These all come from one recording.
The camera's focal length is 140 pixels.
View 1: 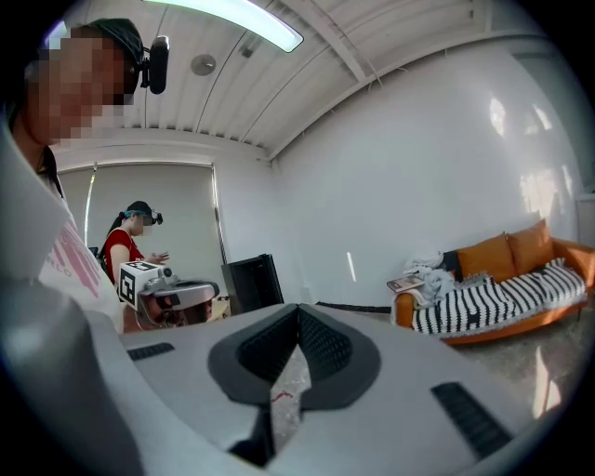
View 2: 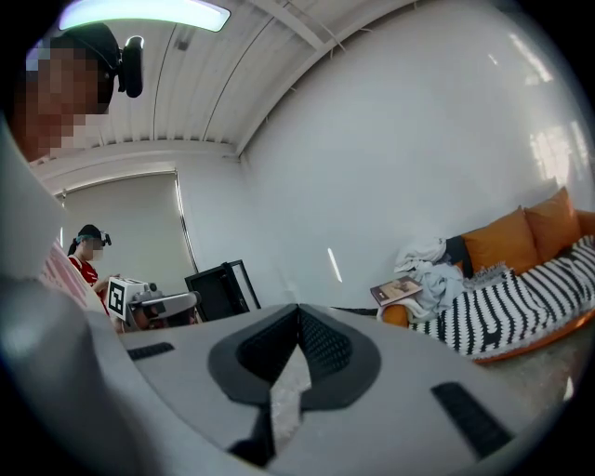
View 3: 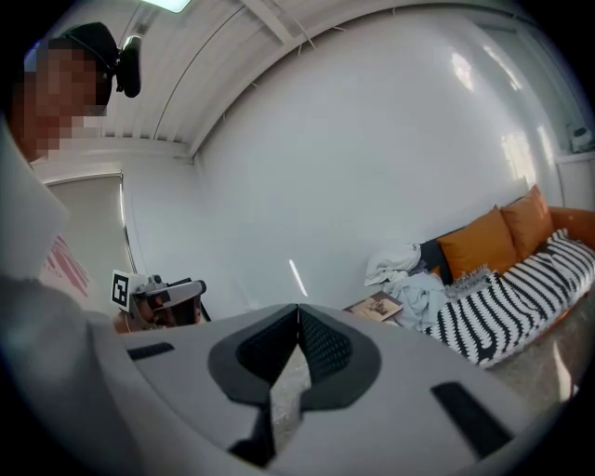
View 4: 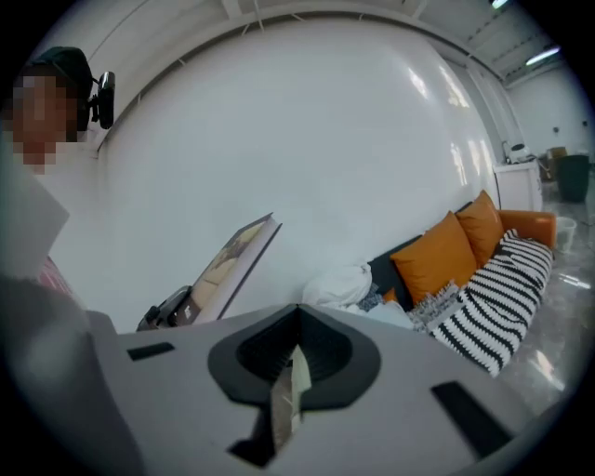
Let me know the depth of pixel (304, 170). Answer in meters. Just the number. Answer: 0.6
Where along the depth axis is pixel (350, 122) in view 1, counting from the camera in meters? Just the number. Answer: 1.4
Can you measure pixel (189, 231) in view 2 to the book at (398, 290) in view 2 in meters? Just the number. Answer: 2.1
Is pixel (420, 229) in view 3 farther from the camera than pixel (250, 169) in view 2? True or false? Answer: False
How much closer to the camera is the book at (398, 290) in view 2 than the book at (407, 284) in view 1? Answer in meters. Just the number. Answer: 0.2
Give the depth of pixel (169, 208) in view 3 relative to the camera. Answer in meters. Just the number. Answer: 1.3
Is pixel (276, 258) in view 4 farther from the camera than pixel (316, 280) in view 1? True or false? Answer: False
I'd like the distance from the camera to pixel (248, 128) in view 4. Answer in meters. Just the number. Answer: 0.6
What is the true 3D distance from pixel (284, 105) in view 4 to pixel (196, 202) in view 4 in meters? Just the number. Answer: 0.7
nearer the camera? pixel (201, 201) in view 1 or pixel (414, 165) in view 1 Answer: pixel (414, 165) in view 1
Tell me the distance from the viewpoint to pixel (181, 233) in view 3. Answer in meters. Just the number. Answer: 1.4
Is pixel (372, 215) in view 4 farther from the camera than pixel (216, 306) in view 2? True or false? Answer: False
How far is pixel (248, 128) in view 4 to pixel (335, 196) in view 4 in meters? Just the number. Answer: 0.6
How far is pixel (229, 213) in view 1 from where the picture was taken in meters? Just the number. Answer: 1.8
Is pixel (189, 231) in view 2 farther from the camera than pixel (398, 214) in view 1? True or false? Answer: True
